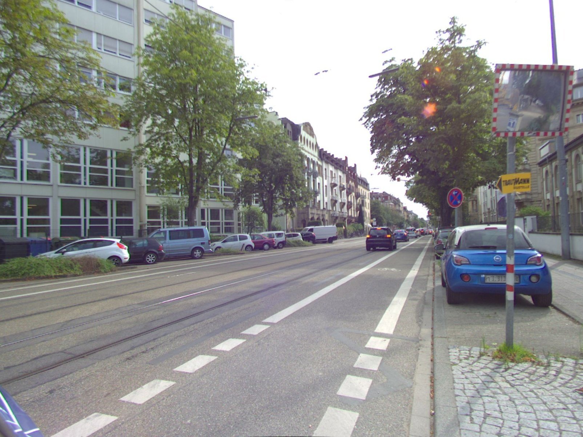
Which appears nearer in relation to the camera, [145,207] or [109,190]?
[109,190]

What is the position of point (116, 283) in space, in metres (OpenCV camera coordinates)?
(-7.19, 2.59, 14.93)

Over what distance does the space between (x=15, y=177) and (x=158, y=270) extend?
12225mm

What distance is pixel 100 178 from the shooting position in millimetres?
31076

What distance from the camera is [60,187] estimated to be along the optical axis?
25.3 meters

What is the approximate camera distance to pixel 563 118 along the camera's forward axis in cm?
385

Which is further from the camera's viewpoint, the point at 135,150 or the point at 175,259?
the point at 135,150

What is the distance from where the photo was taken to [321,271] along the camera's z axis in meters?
15.6

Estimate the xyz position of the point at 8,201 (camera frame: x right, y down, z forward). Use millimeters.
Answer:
(-18128, -1030, 23318)

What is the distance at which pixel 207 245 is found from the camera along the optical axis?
22.4 meters

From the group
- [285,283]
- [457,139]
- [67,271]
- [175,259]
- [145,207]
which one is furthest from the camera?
[145,207]

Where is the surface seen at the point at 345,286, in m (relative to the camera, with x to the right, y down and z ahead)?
(1.63, 1.98, 10.94)

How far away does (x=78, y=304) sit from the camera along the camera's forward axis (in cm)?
949

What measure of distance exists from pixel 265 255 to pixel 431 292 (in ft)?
71.8

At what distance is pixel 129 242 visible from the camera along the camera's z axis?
2822cm

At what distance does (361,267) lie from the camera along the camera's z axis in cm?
1733

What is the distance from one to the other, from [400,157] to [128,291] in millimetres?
28088

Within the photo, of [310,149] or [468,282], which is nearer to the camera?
[468,282]

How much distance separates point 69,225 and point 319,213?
168ft

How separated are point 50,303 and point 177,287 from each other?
3479 mm

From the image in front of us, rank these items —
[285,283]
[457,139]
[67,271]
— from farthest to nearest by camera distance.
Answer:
[67,271], [457,139], [285,283]

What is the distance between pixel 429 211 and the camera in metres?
68.0

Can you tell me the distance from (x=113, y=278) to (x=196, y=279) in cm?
353
